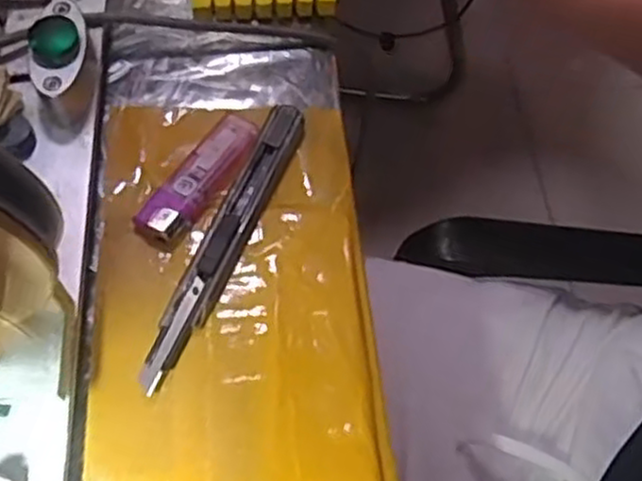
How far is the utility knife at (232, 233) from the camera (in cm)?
35.0
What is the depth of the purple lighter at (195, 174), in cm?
36.5
